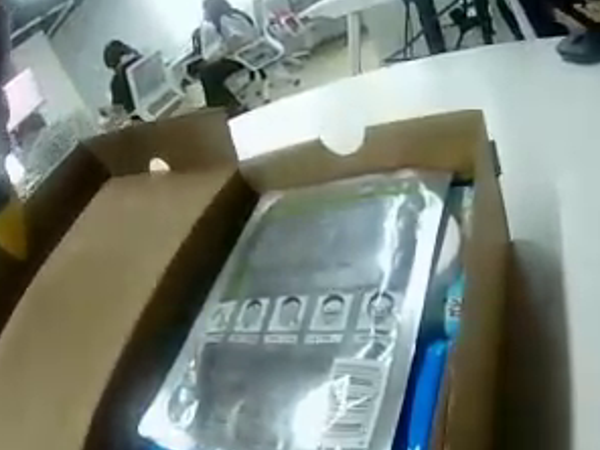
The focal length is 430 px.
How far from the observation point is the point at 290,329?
0.178 m

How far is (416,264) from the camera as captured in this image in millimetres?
173

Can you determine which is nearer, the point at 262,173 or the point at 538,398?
the point at 538,398

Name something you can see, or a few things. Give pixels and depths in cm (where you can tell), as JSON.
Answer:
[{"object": "hinged lid", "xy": [51, 406]}, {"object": "silver soft packet", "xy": [305, 325], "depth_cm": 17.7}, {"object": "brown cardboard shoe box", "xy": [479, 288]}]

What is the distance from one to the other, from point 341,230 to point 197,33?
392.7 centimetres

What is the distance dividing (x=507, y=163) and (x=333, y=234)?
0.562ft

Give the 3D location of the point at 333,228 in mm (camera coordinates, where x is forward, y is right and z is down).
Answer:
(218, 17, 2)

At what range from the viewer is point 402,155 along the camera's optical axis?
22.4cm

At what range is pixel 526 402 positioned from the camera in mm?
162

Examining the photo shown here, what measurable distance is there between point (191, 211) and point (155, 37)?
478.5 cm

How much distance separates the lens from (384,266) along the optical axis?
0.181 m

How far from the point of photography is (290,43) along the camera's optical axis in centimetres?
374.4

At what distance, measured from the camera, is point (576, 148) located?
27.5cm

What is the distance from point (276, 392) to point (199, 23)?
13.643 feet

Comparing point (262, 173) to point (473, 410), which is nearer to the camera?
point (473, 410)

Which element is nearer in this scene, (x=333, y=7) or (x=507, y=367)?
(x=507, y=367)

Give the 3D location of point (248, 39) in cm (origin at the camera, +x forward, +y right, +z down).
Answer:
(338.8, -53.1, -154.9)

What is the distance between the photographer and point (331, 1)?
6.175ft
